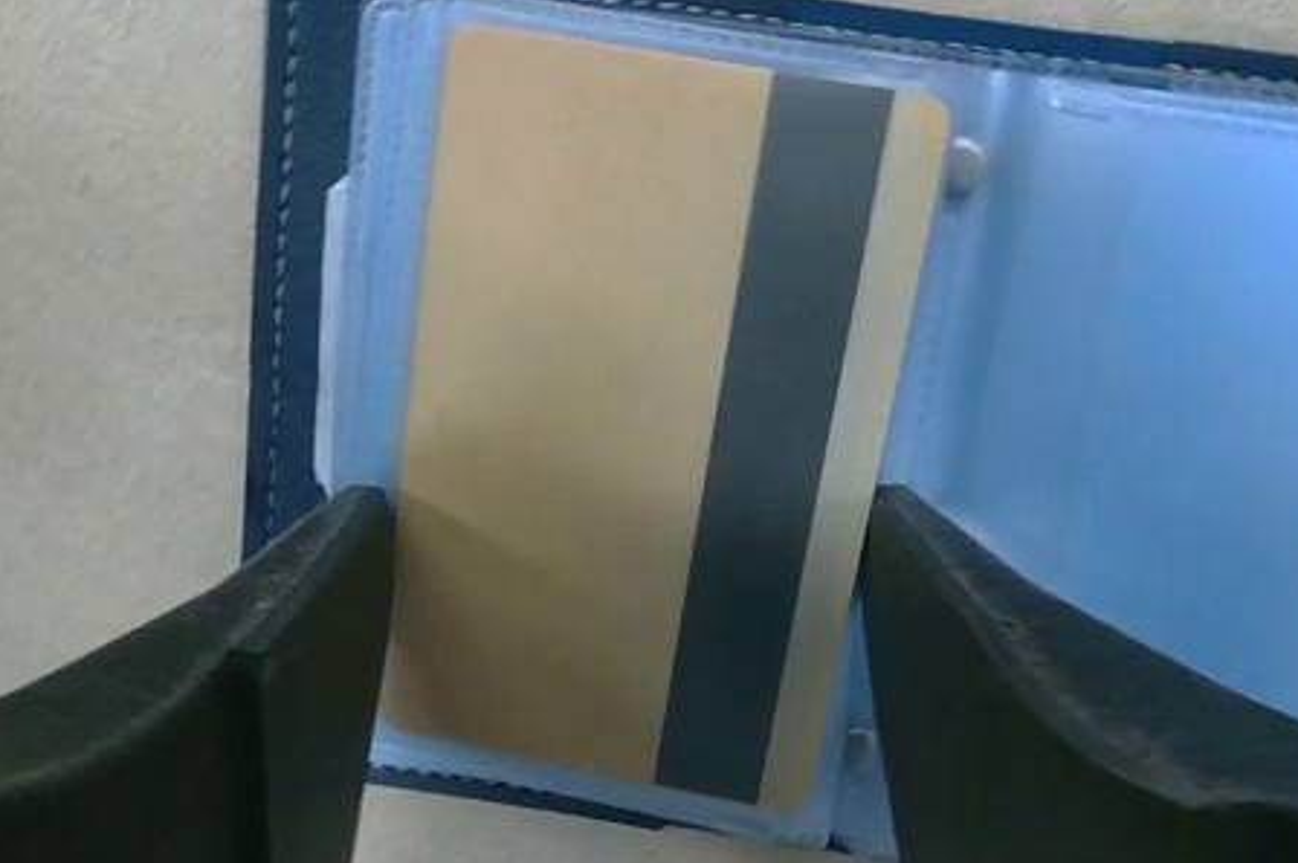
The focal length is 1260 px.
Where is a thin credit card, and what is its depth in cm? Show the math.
Pixel: (682, 204)
Endpoints: (590, 772), (703, 60)
Size in pixels = sqrt((703 - 590)^2 + (772 - 60)^2) = 721 px
Actual size: about 8.3 cm
Distance = focal length * actual size / size in pixels = 1260 * 8.3 / 721 = 14.5 cm
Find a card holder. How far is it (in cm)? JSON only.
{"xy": [1287, 320], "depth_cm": 14.0}
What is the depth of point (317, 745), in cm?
10.1
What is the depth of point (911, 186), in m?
0.13
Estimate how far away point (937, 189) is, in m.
0.13
